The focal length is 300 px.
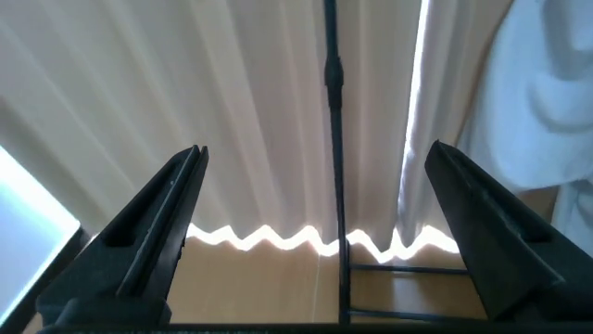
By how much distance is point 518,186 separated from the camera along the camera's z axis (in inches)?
24.08

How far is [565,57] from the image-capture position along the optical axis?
504 millimetres

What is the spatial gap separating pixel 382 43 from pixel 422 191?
46.7cm

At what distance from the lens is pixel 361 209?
3.487 ft

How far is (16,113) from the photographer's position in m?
0.963

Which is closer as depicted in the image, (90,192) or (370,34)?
(370,34)

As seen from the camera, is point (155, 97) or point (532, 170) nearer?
point (532, 170)

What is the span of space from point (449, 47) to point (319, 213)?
65.1 cm

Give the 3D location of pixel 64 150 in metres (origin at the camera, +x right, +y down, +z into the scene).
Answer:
(-0.807, -0.051, 1.066)

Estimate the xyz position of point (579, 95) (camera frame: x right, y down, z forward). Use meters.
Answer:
(0.497, -0.121, 0.519)

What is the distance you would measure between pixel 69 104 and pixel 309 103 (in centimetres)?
71.7

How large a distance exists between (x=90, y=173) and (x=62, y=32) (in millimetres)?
585

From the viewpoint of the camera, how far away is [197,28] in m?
0.668

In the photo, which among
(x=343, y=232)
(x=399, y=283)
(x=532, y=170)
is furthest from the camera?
(x=399, y=283)

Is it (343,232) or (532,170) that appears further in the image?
(343,232)

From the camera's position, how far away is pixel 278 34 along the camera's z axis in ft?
2.125

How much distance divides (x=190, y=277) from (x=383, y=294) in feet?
2.363

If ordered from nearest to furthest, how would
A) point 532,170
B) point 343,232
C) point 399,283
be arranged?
1. point 532,170
2. point 343,232
3. point 399,283

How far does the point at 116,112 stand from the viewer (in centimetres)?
88.0

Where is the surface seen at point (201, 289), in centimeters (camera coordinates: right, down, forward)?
(-34.1, 46.7, 113.2)

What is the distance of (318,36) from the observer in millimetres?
619

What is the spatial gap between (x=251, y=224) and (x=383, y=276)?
52.1cm

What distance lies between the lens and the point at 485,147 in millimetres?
639
